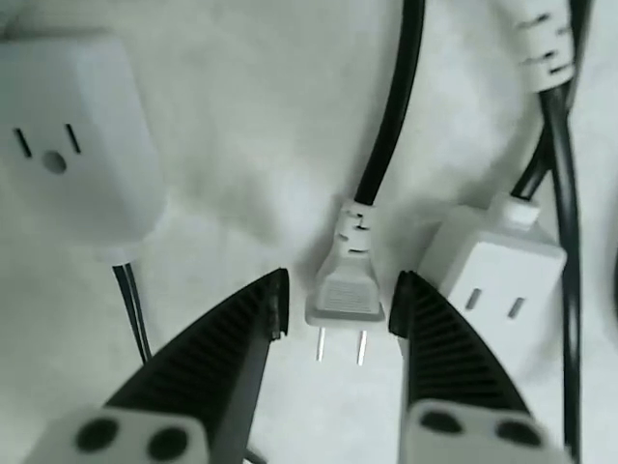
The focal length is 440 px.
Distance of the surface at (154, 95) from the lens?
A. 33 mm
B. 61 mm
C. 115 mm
C.
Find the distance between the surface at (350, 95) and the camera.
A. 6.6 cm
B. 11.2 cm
B.
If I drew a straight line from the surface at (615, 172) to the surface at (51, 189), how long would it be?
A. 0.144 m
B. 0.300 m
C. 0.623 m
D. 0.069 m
A.
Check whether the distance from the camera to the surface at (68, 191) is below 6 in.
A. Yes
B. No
A.
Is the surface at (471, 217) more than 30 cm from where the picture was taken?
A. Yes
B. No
B.
